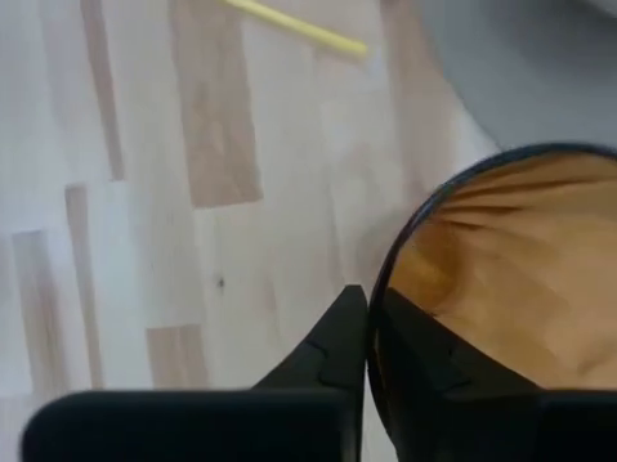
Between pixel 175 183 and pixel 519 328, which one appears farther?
pixel 175 183

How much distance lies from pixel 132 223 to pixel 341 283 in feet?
0.45

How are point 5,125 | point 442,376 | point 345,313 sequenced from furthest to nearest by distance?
1. point 5,125
2. point 345,313
3. point 442,376

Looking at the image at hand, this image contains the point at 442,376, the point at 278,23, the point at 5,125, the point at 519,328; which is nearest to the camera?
the point at 442,376

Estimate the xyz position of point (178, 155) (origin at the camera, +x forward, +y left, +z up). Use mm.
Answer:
(262, 79, 47)

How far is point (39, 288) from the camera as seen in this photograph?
278mm

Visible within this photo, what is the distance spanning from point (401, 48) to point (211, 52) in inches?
4.45

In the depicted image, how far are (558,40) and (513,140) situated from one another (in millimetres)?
60

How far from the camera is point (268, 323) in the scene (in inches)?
9.98

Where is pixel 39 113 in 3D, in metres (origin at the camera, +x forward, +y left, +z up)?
(0.275, 0.171, 0.074)

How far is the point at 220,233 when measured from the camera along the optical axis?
0.26 meters

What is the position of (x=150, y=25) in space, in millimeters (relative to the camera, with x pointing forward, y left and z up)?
(262, 97, 126)

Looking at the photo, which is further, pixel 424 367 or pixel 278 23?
pixel 278 23

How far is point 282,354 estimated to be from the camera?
0.825 ft

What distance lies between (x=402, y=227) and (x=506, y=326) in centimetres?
8.0

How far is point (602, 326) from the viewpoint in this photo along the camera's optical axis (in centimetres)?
22.1

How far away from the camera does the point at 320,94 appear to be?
248mm

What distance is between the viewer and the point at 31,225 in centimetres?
27.8

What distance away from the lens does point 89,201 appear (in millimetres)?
272

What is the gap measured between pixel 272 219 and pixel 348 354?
0.618ft

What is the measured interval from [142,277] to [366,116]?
0.554ft

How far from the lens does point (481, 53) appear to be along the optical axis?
0.760 feet

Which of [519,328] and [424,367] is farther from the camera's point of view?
[519,328]
